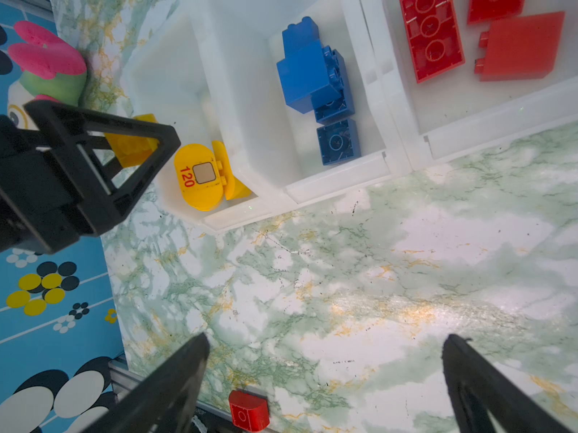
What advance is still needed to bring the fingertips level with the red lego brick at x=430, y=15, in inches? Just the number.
5.8

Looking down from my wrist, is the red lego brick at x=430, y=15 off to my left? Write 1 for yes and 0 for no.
0

